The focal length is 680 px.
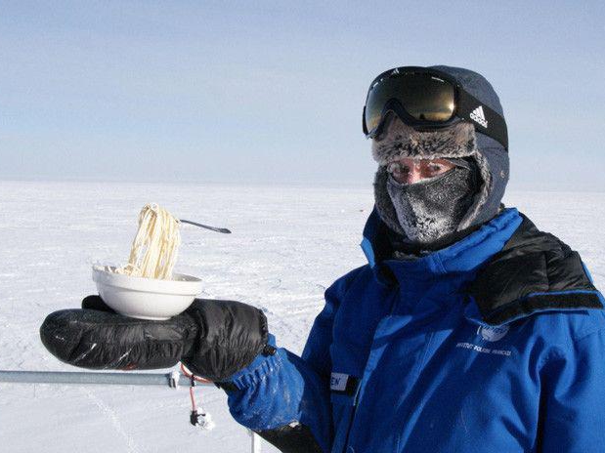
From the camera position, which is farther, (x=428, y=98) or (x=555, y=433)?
(x=428, y=98)

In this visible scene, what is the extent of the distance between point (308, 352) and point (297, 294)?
7.34 metres

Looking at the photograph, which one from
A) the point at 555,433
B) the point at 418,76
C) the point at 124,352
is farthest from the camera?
the point at 418,76

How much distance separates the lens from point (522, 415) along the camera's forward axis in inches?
49.0

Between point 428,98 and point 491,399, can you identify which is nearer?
point 491,399

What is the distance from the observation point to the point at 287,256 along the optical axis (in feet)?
43.2

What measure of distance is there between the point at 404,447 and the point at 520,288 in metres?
0.39

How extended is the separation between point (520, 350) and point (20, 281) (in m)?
9.67

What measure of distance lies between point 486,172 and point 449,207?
11cm

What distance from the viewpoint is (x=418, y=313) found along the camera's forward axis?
1443 mm

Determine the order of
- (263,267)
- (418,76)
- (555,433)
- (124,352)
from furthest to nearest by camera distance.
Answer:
(263,267) > (418,76) > (124,352) > (555,433)

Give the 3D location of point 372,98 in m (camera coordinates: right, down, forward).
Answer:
(0.18, -0.33, 1.74)

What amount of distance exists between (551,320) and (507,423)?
207mm

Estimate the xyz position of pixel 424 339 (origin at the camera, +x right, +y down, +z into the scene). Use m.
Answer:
(0.25, 0.23, 1.39)

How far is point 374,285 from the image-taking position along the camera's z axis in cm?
162

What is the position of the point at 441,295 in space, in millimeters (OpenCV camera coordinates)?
(292, 145, 1425)

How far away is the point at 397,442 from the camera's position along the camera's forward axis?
1.34 metres

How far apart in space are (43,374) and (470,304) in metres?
1.61

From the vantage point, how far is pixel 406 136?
1.61 meters

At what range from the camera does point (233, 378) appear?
1.59m

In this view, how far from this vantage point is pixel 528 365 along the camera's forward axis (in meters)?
1.24

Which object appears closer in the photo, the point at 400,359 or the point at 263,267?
the point at 400,359

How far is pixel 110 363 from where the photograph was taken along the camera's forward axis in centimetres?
141
